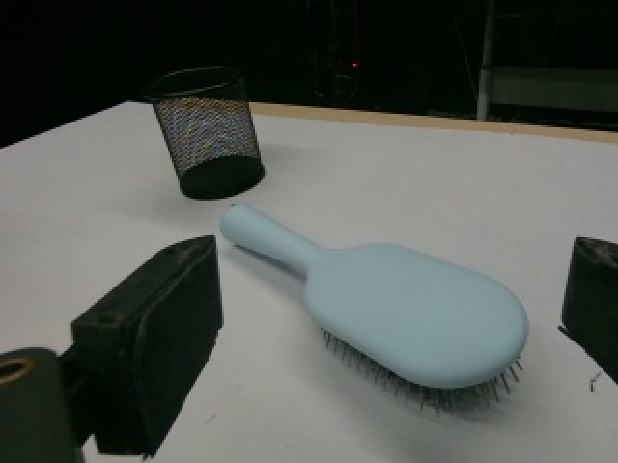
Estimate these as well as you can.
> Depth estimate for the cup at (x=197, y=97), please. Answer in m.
0.329 m
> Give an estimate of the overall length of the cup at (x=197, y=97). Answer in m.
0.123 m
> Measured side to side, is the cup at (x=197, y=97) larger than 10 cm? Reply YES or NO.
NO
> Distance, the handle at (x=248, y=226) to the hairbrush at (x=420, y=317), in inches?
6.0 in
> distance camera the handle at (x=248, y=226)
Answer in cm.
28.9 cm
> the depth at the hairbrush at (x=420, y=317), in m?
0.182 m
